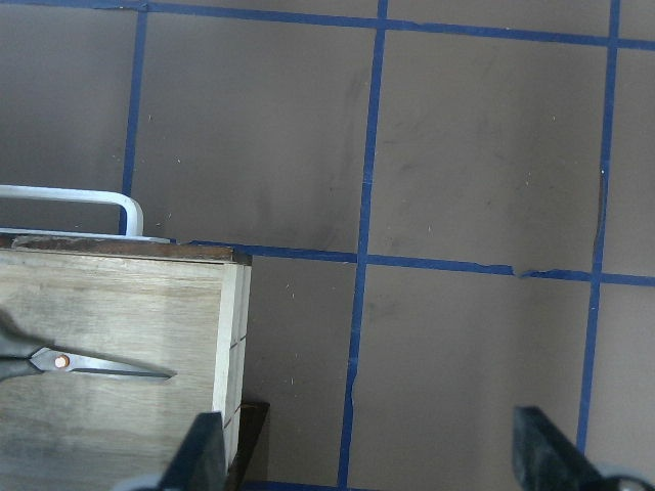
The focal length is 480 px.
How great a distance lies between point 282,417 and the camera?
479mm

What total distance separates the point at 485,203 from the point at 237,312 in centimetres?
28.0

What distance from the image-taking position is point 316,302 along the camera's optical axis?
0.478 metres

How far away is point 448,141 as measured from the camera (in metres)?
0.475

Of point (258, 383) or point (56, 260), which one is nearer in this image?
point (56, 260)

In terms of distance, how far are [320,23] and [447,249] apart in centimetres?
25.9

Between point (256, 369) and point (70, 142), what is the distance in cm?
29.6

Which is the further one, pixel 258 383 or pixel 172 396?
pixel 258 383

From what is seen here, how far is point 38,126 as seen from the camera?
0.477 meters

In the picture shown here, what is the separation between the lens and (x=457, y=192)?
1.560ft

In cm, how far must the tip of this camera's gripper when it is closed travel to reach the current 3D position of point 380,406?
33.7

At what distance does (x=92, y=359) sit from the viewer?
1.172 feet

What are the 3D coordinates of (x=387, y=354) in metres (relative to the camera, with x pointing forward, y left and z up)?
(0.478, -0.059, -0.108)

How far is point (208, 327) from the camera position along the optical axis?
35.8 cm

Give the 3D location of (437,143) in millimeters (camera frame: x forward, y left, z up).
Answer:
(475, -109, 104)

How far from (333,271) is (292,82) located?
0.194 metres

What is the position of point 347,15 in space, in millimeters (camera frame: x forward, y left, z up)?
(473, -19, 231)

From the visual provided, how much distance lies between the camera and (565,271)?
476 millimetres

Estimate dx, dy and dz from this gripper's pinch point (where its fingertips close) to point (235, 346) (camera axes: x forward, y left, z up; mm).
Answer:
(169, 77, -11)

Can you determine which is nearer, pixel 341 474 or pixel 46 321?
pixel 46 321

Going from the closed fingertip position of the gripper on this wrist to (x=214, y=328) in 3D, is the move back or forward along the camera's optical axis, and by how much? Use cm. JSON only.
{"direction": "forward", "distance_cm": 19.7}

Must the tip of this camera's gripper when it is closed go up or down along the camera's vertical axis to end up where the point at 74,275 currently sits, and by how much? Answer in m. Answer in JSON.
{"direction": "up", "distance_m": 0.036}

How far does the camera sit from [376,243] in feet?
1.564

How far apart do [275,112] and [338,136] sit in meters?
0.067

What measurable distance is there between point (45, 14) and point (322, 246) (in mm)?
363
